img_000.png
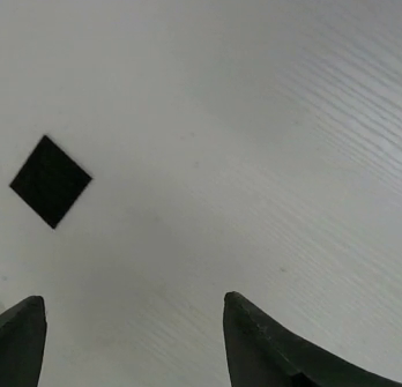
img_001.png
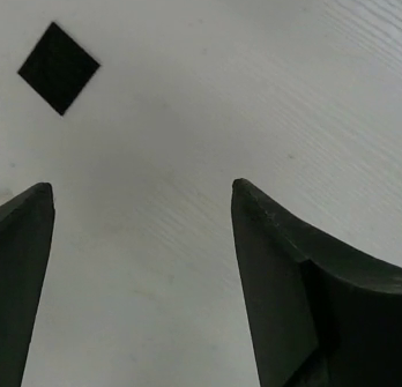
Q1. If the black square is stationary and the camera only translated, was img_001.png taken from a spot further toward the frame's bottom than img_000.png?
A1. Yes

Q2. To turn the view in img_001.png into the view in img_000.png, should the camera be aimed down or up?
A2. Up

